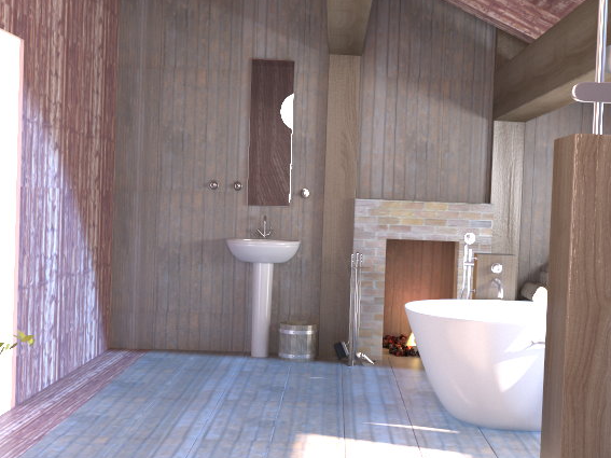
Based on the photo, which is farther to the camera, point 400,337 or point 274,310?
point 400,337

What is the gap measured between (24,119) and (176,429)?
2.04 meters

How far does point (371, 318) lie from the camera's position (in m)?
7.70

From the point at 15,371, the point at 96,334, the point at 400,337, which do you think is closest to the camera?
the point at 15,371

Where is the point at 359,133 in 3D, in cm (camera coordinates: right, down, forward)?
(45, -79, 787)

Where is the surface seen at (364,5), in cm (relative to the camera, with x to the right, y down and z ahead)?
(36, -134, 576)

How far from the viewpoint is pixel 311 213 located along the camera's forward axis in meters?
7.90

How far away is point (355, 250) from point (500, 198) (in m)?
1.27

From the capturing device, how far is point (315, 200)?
789cm

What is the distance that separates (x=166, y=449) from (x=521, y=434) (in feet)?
6.45

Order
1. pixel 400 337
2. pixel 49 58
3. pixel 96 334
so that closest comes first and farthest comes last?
pixel 49 58, pixel 96 334, pixel 400 337

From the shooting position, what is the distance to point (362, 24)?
20.9 feet

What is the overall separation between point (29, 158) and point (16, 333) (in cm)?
104

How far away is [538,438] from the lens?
17.2 feet

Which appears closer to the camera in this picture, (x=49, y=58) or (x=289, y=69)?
(x=49, y=58)

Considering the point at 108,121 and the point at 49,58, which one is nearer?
the point at 49,58

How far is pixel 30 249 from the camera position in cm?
594

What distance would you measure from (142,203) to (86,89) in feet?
4.04

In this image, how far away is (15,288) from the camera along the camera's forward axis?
574cm

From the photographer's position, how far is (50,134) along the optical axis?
245 inches

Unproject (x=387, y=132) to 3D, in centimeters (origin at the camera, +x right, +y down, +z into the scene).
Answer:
(68, -80, 786)

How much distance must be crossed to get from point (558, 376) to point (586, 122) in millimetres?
5715

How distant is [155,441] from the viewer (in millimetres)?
4999
